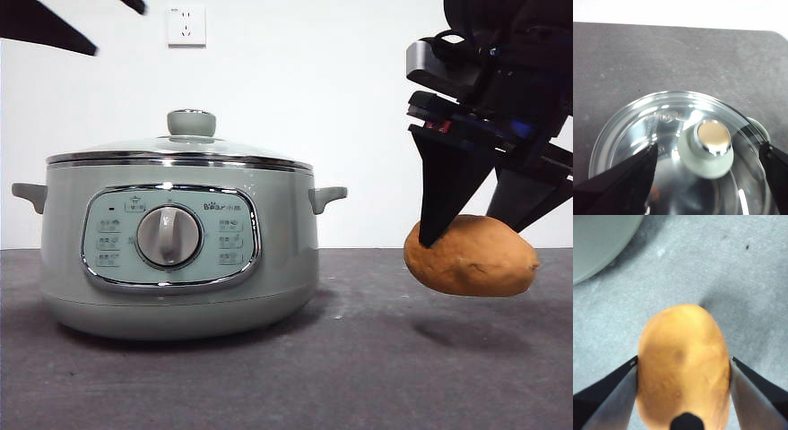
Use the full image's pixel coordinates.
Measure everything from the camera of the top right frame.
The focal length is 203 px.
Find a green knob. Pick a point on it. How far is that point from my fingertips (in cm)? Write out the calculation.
Where the fingertips would meet: pixel (709, 148), depth ≈ 13.3 cm
Green knob: pixel (708, 145), depth ≈ 21.4 cm
Ahead = object depth - fingertip depth = 21.4 - 13.3 = 8.1 cm
Right of the fingertips ≈ -0.1 cm
Down from the fingertips ≈ 1.3 cm
Straight-line distance = sqrt(ahead^2 + right^2 + down^2) = sqrt(8.1^2 + (-0.1)^2 + 1.3^2) = 8.2 cm
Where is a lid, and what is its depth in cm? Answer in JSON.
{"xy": [652, 138], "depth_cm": 30.5}
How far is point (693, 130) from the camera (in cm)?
22.3
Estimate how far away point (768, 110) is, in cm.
60.2
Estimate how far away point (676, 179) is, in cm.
34.2
